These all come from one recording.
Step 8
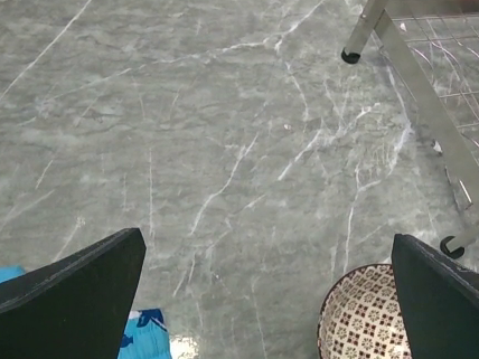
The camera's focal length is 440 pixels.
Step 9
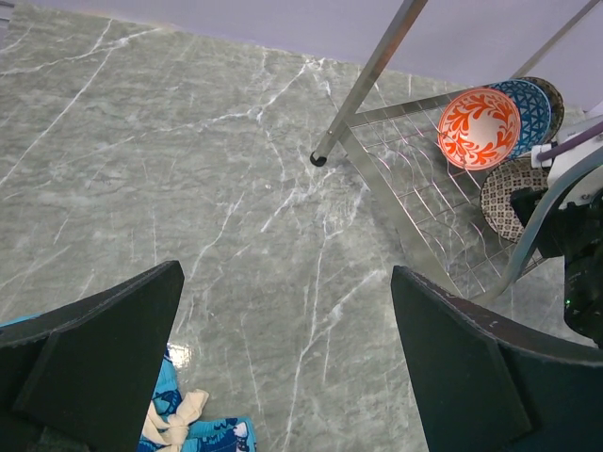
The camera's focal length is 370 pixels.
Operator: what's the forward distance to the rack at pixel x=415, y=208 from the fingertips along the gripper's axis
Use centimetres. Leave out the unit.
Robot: 29.0
